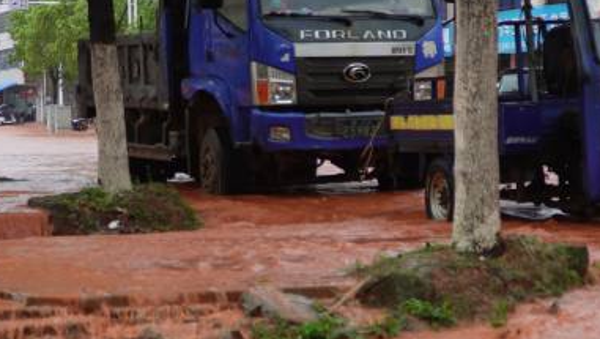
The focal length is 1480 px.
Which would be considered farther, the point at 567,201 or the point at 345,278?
the point at 567,201

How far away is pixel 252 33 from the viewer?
1546 cm

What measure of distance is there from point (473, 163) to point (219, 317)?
213cm

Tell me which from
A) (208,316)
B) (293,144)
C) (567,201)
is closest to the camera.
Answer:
(208,316)

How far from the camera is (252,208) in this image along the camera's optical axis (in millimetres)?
15053

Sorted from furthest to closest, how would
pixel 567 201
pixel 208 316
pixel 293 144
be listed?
pixel 293 144 → pixel 567 201 → pixel 208 316

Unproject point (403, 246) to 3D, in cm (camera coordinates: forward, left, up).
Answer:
(1119, -78, -58)

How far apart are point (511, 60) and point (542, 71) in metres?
0.53

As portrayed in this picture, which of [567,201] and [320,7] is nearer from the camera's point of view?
[567,201]

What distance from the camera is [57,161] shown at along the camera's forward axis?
29.2 m

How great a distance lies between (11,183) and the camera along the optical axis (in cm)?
1891

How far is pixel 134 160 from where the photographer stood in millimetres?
19811

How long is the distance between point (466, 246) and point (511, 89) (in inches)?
164

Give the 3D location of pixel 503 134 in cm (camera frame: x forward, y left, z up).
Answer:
(1239, -168, 29)

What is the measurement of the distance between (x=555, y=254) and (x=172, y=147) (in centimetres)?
895

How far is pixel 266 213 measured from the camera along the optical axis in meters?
14.7

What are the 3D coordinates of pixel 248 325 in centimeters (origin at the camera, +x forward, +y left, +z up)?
(789, 28, -83)

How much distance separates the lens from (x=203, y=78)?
16.5 metres

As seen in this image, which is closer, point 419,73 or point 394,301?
point 394,301

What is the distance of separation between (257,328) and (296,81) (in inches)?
309

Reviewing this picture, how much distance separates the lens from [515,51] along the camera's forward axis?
505 inches

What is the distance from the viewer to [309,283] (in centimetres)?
897

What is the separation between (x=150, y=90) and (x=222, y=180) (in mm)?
2048
